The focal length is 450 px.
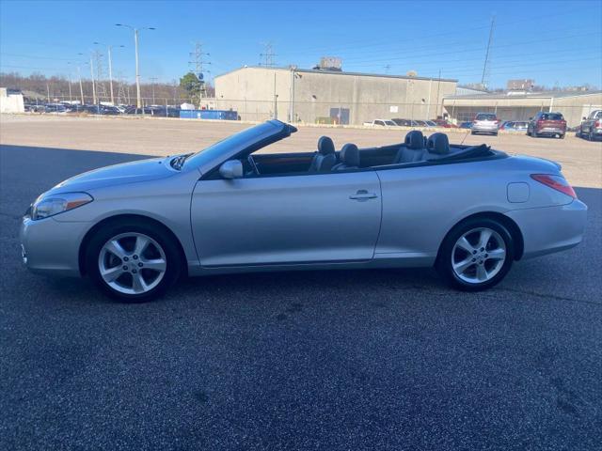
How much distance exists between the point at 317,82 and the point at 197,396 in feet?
185

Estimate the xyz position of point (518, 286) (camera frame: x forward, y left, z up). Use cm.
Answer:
(425, -203, -57)

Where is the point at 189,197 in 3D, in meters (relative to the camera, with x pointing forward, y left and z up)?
(3.54, 0.87, 0.22)

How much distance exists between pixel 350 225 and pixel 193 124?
38.6 m

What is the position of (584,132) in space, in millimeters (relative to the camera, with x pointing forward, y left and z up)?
(29188, -18215, 6011)

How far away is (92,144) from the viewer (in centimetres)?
1759

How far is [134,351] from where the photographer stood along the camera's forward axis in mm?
3010

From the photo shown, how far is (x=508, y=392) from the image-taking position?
8.71 feet

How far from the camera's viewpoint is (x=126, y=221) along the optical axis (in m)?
3.54

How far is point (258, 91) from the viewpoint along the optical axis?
58562 mm

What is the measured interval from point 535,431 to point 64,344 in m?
2.93

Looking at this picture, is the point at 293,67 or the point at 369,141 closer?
the point at 369,141

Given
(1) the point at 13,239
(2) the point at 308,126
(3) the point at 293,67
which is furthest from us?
(3) the point at 293,67

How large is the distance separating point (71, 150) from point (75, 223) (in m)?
13.3

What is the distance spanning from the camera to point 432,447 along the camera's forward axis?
7.24 ft

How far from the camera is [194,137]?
2311cm

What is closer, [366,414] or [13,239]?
[366,414]

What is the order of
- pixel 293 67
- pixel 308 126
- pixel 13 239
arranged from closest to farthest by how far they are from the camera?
pixel 13 239, pixel 308 126, pixel 293 67

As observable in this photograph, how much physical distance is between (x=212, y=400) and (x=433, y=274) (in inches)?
108

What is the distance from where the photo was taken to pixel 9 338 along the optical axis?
3.14m

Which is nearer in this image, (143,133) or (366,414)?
(366,414)

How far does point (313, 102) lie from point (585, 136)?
107 feet

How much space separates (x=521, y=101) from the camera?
170 ft
